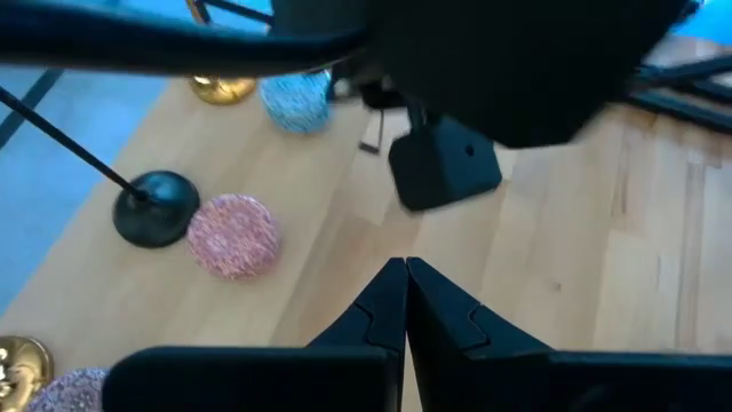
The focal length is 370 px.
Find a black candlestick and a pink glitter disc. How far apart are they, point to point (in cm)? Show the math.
Black candlestick: at (158, 200), depth ≈ 29.4 cm
Pink glitter disc: at (232, 229), depth ≈ 27.0 cm
Offset across the image ≈ 7.2 cm
Depth offset = 29.4 − 27.0 = 2.4 cm
Distance = √(offset across the image² + depth offset²) = √(7.2² + 2.4²) = 7.6 cm
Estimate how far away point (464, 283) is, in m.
0.448
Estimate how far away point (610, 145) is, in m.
0.525
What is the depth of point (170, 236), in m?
0.297
